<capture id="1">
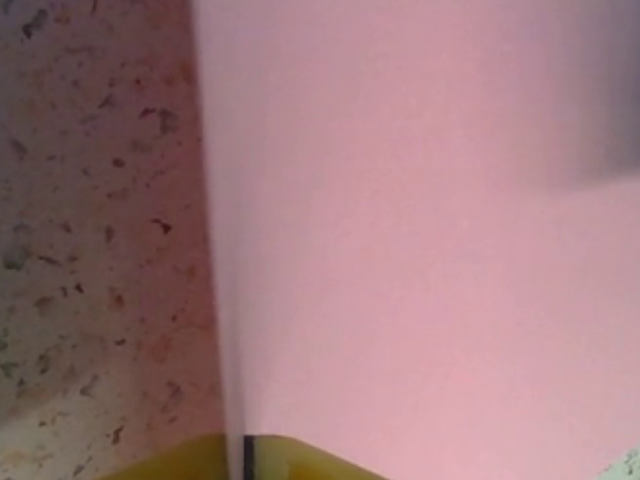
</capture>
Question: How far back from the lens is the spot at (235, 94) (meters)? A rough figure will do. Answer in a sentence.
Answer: The distance between the lens and the spot at (235, 94) is 0.11 m.

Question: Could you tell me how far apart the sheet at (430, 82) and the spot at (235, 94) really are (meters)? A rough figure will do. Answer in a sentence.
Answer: In the real scene, the sheet at (430, 82) and the spot at (235, 94) are separated by 0.04 m, point to point.

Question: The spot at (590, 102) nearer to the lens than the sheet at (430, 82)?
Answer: nope

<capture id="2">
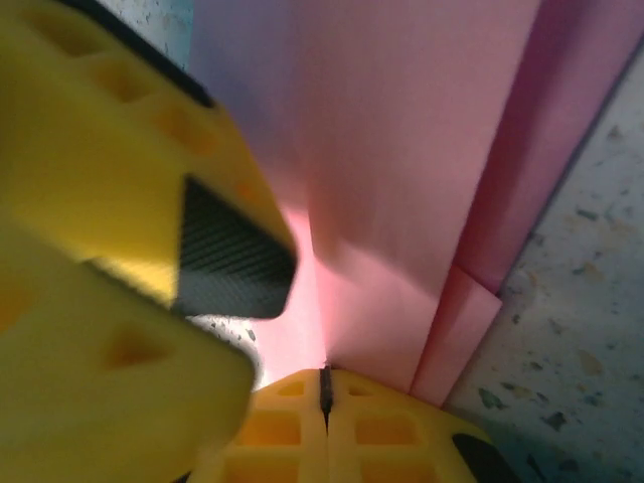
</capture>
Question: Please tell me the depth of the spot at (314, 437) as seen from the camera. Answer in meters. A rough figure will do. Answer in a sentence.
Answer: In this image, the depth of the spot at (314, 437) is roughly 0.06 m.

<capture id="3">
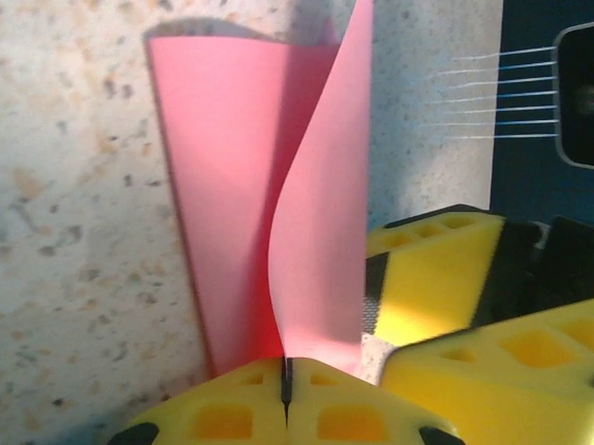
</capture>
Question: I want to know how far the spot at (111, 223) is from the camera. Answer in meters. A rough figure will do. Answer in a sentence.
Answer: The spot at (111, 223) appears at a camera distance of 0.06 m.

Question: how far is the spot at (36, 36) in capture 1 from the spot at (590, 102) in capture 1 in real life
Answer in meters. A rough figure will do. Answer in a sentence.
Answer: The vector from the spot at (590, 102) in capture 1 to the spot at (36, 36) in capture 1 has a length of 0.12 m.

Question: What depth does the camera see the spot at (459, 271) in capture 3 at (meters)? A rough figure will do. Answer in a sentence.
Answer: By my estimate, the spot at (459, 271) in capture 3 is 0.14 m from the camera.

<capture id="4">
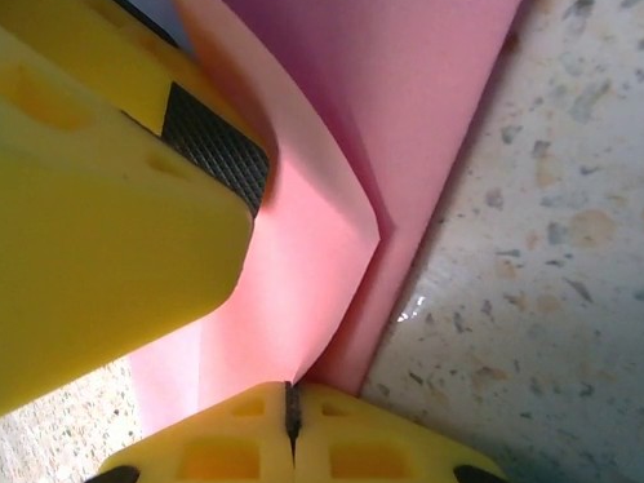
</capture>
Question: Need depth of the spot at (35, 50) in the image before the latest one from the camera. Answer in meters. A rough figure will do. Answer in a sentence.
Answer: The spot at (35, 50) in the image before the latest one appears at a camera distance of 0.05 m.

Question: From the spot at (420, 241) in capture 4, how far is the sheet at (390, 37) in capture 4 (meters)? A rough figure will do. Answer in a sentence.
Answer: The actual distance between the spot at (420, 241) in capture 4 and the sheet at (390, 37) in capture 4 is close to 0.03 m.

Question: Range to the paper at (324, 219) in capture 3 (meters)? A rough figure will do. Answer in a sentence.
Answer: The paper at (324, 219) in capture 3 sits 0.10 m from the camera.

